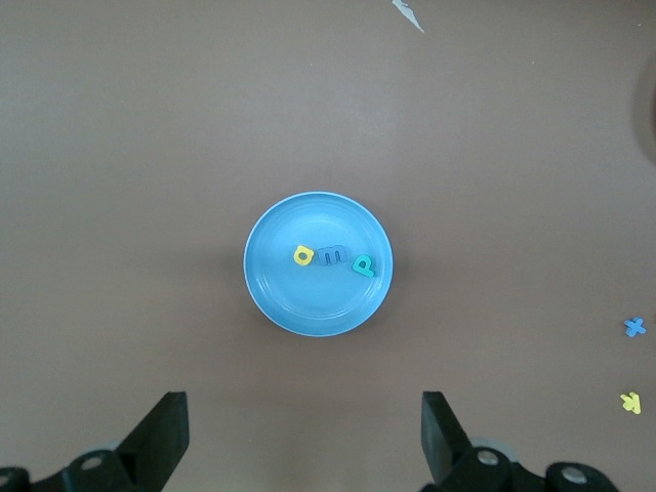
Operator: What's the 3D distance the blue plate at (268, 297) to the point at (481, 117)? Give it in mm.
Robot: Roughly 372mm.
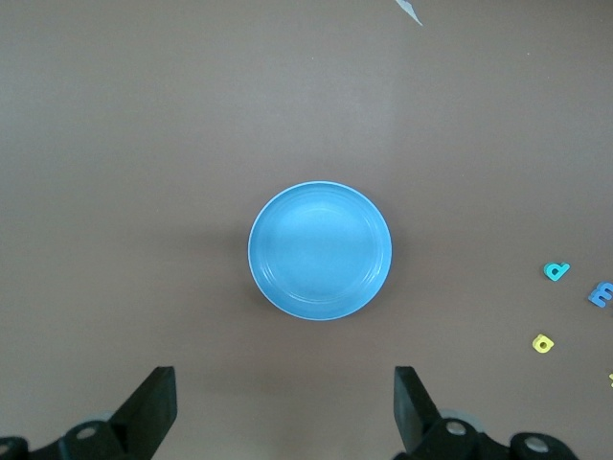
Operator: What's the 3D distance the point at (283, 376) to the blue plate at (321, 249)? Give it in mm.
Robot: Roughly 208mm.
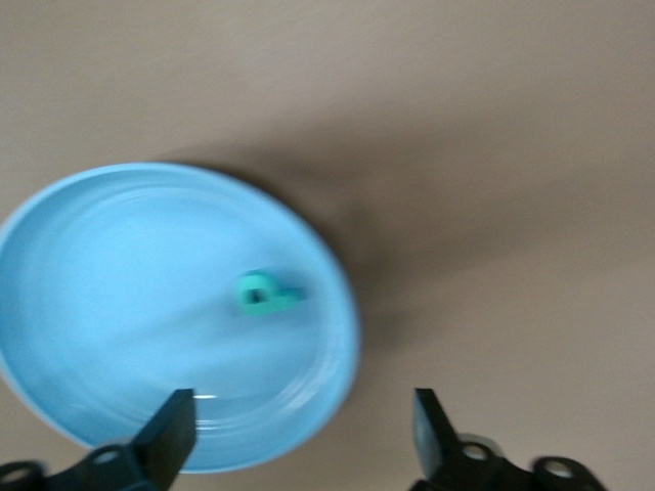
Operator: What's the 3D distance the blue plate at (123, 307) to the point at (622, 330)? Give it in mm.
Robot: Roughly 304mm.
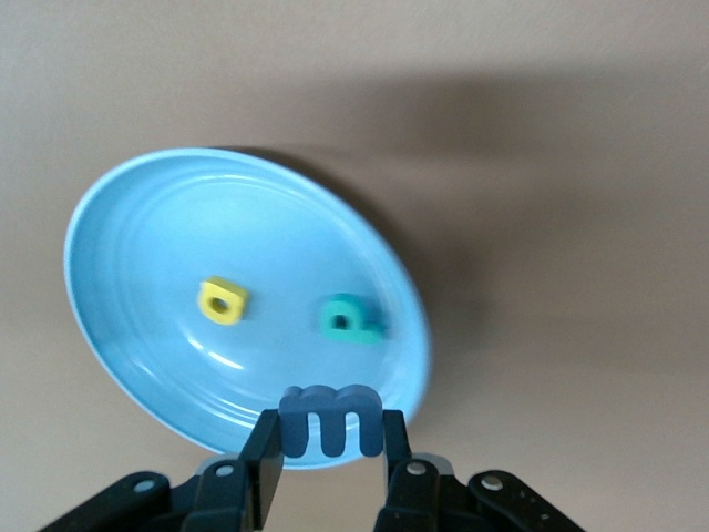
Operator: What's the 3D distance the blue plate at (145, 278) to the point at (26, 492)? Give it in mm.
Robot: Roughly 326mm.
